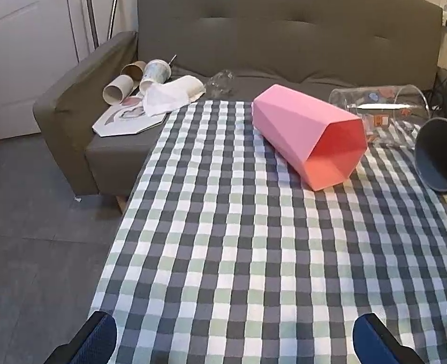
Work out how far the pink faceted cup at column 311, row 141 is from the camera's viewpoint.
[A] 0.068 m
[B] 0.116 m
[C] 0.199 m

[C] 0.199 m

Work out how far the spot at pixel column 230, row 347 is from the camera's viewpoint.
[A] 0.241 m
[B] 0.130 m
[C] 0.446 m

[B] 0.130 m

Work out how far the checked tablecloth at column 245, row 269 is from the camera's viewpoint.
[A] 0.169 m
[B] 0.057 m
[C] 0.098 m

[A] 0.169 m

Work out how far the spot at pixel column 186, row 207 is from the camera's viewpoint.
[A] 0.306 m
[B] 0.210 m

[B] 0.210 m

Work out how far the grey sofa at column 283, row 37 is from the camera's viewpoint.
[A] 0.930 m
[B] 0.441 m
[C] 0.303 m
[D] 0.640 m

[A] 0.930 m

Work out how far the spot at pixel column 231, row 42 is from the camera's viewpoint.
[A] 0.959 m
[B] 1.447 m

[A] 0.959 m

